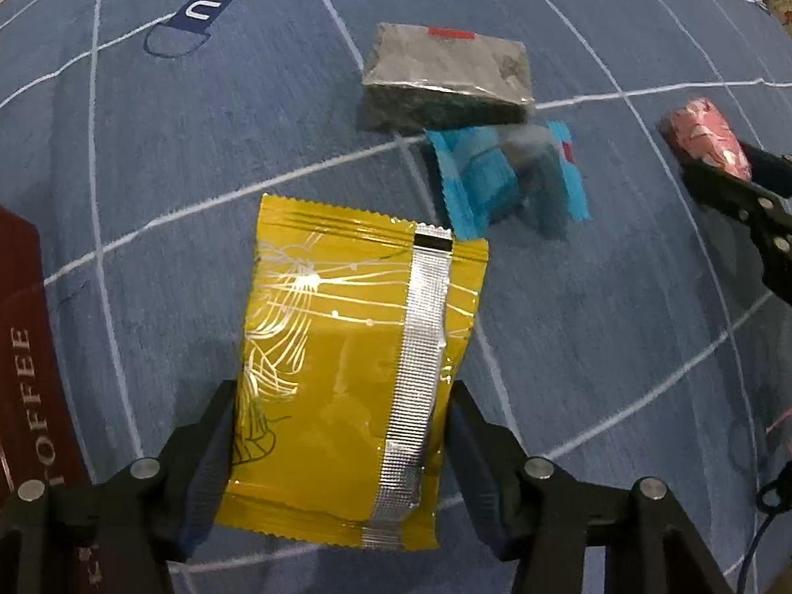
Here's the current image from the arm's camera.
By my estimate, the blue packet near (502, 177) is 0.119 metres from the camera.
Measured in 3D, the distance from the blue packet near (502, 177) to the yellow packet near (348, 378) is 0.077 metres.
Measured in 3D, the distance from the open toffee tin near (14, 298) to the grey block near (449, 74) is 0.178 metres.
From the viewpoint of this photo, the open toffee tin is 0.118 metres away.
In reality, the yellow packet near (348, 378) is 0.056 metres wide.
